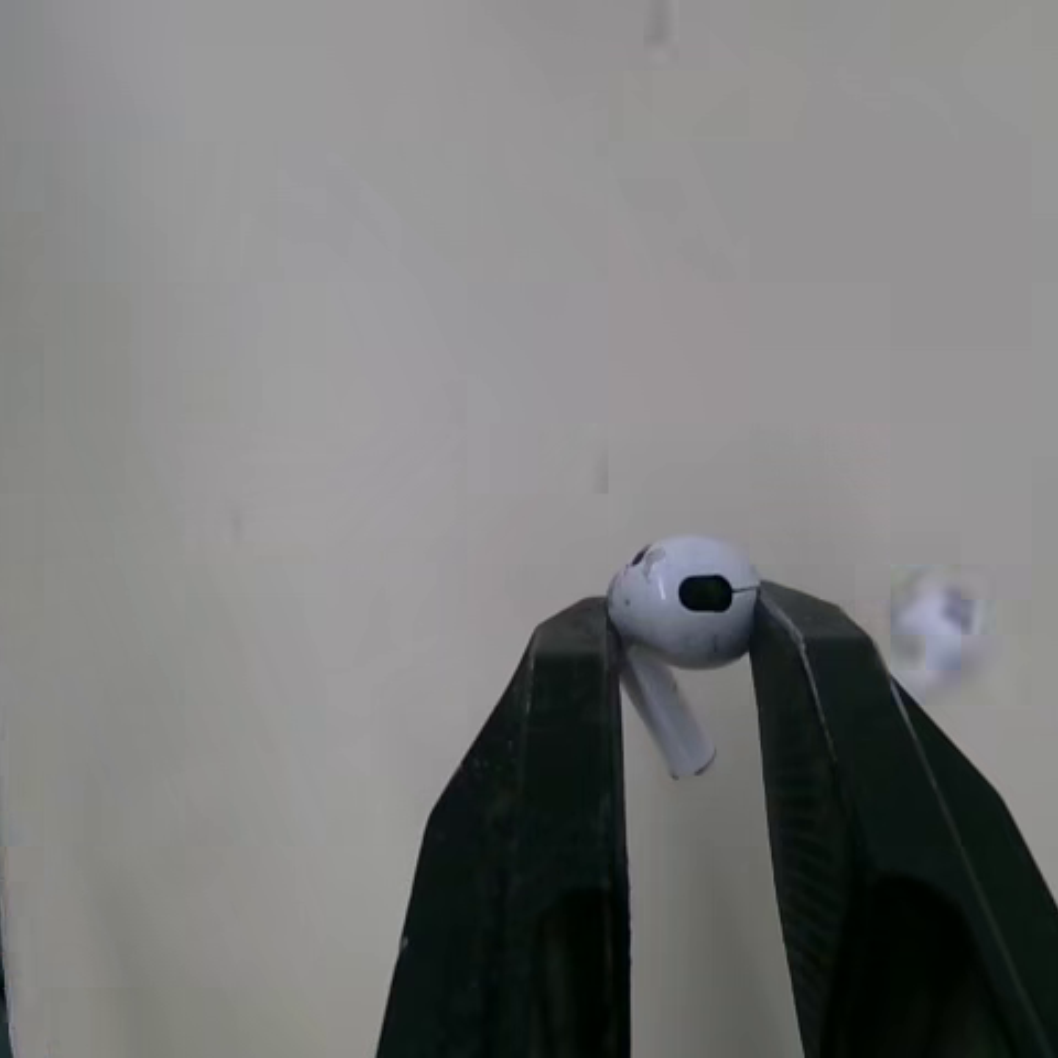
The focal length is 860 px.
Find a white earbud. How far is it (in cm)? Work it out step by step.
Pixel: (684, 596)
Edges: (654, 736), (694, 535)
Span in the image = √((694 − 654)² + (736 − 535)²) = 205 px
Physical span ≈ 2.4 cm
Depth = focal length × physical span ÷ span in the image = 860 × 2.4 ÷ 205 = 10.1 cm
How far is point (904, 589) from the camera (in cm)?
17.7
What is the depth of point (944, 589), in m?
0.177
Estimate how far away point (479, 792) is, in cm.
6.8
